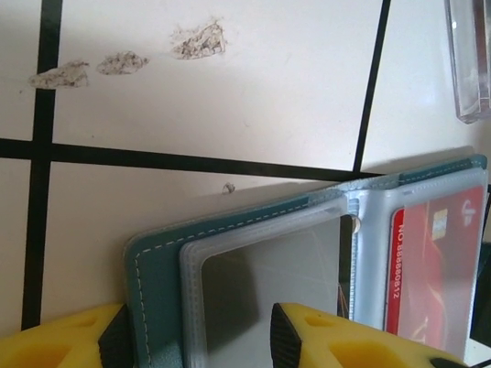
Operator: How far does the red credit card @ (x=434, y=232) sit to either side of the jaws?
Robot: It comes to 3.3 in right.
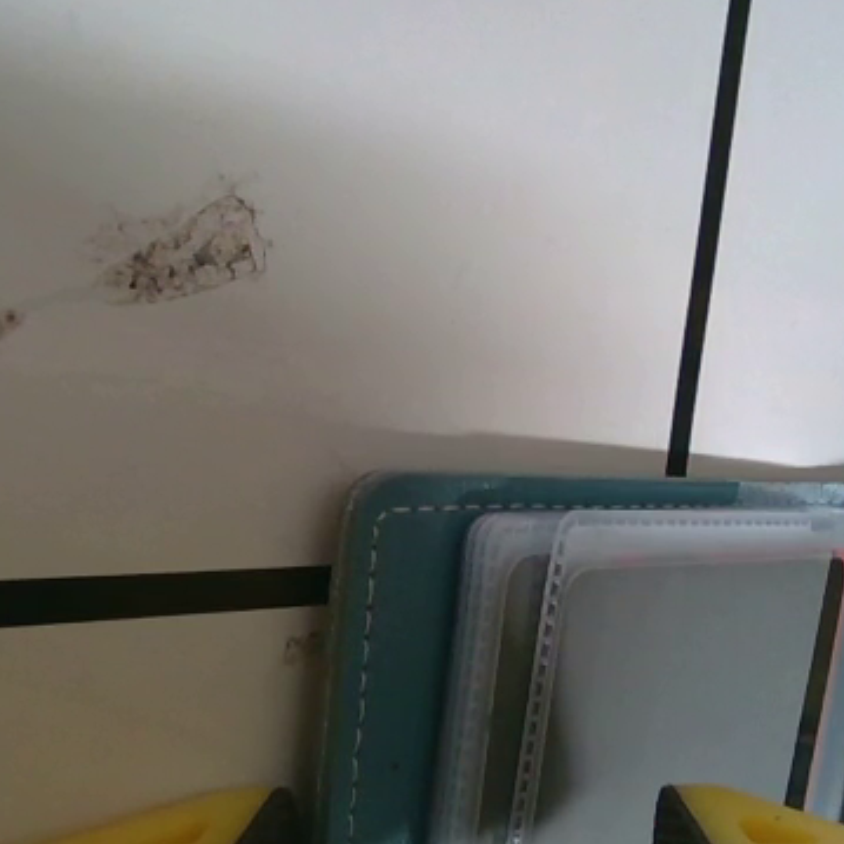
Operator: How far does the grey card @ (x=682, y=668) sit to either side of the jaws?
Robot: It comes to 1.0 in right.
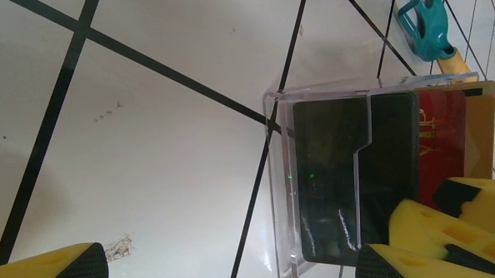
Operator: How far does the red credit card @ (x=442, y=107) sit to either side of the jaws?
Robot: It comes to 4.5 in right.
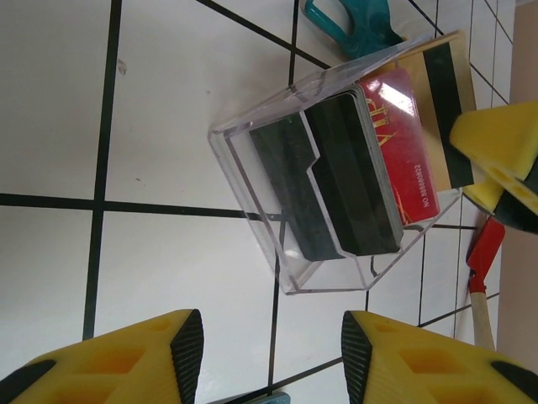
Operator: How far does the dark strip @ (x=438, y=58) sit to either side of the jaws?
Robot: It comes to 3.4 in right.
